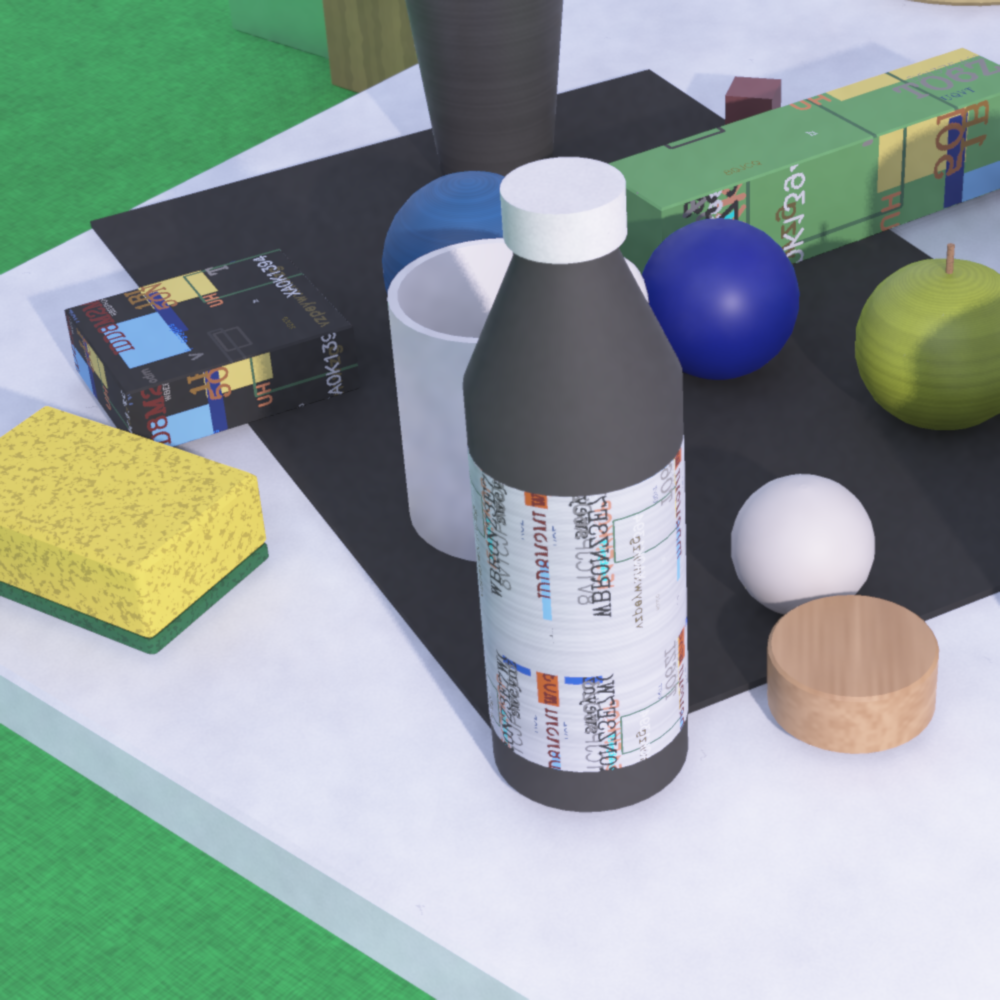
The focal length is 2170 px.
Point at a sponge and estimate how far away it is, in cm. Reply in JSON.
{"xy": [121, 529], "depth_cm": 66.8}
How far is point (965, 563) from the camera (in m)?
0.678
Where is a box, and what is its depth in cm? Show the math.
Position in the image: (829, 161)
Opposite edges: (792, 104), (839, 246)
Size in pixels = sqrt((839 - 792)^2 + (246 - 104)^2) = 150 px
Physical size ≈ 6.0 cm
Distance from the camera = focal length * physical size / size in pixels = 2170 * 6.0 / 150 = 86.8 cm
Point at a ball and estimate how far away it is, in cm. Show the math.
Position in the image: (801, 542)
Opposite edges: (733, 560), (870, 521)
Size in pixels = sqrt((870 - 733)^2 + (560 - 521)^2) = 142 px
Physical size ≈ 4.2 cm
Distance from the camera = focal length * physical size / size in pixels = 2170 * 4.2 / 142 = 64.2 cm
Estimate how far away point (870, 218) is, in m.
0.851
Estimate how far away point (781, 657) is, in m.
0.613
